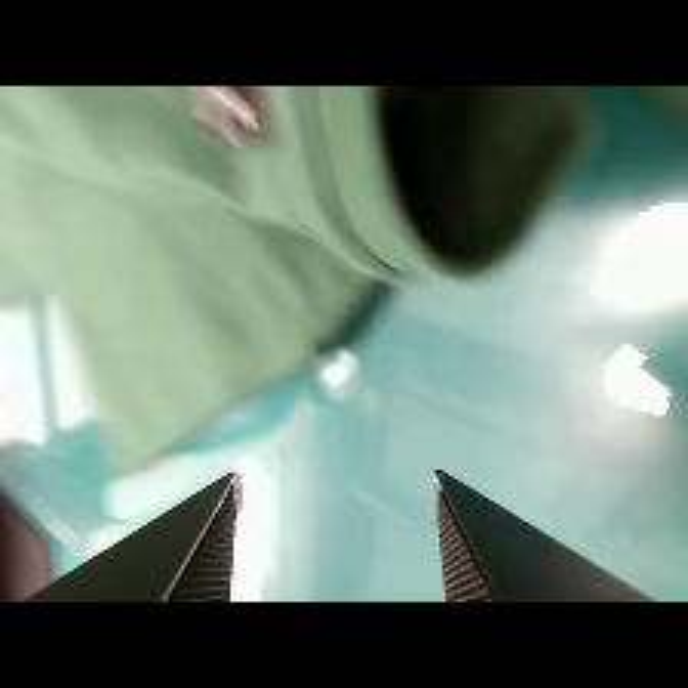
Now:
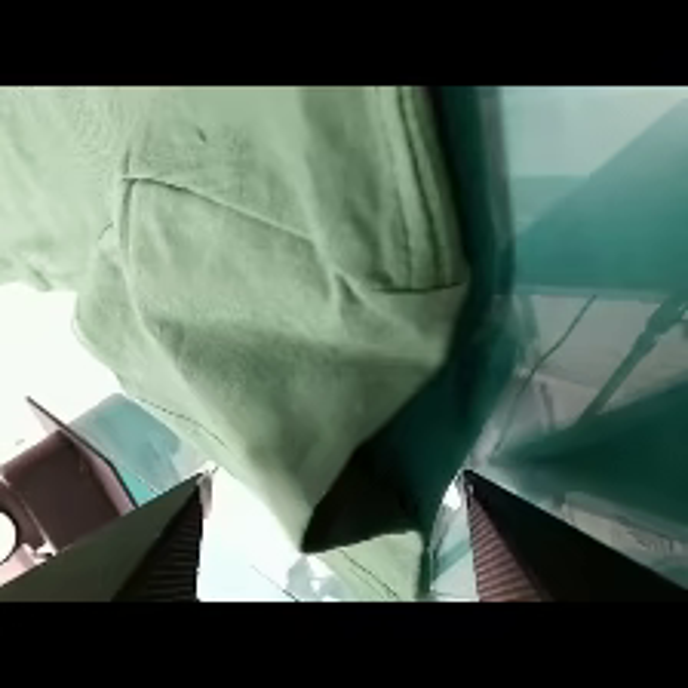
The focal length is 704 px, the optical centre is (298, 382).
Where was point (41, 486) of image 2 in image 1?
out of view
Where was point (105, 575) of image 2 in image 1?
on the gripper
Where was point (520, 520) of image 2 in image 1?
on the gripper
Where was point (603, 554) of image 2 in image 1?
on the gripper
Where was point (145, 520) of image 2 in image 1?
on the gripper
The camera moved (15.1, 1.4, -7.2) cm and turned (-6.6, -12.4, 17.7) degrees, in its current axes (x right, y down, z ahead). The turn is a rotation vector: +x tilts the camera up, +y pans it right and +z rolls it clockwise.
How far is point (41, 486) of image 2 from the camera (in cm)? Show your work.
Same point in image 1: out of view, so can't triangulate
Depth by eye ≈ 70.0 cm
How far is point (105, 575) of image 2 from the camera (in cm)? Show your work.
Same point in image 1: it moves with the camera, so can't triangulate
Depth by eye ≈ 11.4 cm
